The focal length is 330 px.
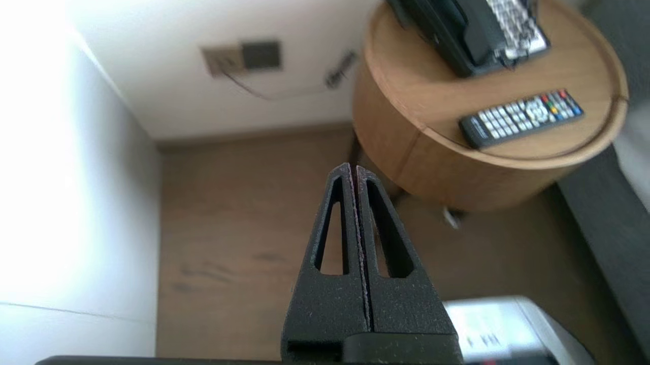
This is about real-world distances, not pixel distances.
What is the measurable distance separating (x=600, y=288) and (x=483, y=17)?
90.1 centimetres

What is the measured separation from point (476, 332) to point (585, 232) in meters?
0.485

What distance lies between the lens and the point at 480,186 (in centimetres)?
46.0

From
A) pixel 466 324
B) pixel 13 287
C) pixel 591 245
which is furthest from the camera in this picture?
pixel 591 245

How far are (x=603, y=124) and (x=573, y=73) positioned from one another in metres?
0.093

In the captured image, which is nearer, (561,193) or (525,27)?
(525,27)

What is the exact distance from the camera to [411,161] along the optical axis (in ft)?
1.588

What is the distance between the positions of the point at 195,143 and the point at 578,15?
97.0 cm

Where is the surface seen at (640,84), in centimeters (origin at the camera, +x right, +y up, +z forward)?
(63.1, 20.6, 65.0)

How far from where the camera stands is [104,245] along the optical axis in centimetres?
65.8

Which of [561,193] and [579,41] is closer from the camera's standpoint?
[579,41]

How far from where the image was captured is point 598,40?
1.700 feet

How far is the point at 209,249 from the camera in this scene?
91.8 cm

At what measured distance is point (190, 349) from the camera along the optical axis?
82.4 centimetres

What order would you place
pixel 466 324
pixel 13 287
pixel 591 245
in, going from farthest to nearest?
pixel 591 245, pixel 466 324, pixel 13 287

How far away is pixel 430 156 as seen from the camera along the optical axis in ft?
1.457

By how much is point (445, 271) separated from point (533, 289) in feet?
0.826

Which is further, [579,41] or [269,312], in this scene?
[269,312]

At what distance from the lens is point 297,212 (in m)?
0.970

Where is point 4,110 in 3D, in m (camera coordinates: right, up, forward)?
(-0.445, 0.108, 0.454)

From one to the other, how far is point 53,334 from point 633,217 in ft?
3.753

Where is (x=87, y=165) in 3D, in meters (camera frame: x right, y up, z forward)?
(-0.458, 0.044, 0.629)

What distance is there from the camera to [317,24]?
0.704m
